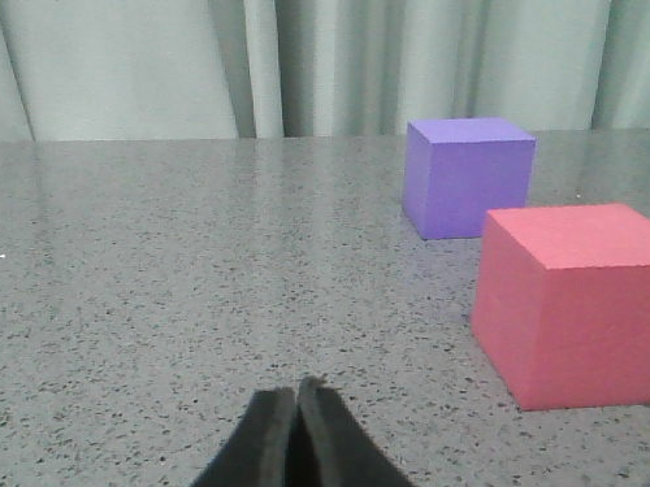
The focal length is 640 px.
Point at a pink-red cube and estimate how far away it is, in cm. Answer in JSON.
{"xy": [592, 299], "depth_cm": 22.1}
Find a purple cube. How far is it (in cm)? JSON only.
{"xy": [467, 165], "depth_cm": 36.8}
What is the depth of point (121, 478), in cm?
21.1
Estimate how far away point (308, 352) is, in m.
0.277
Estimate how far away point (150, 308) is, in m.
0.315
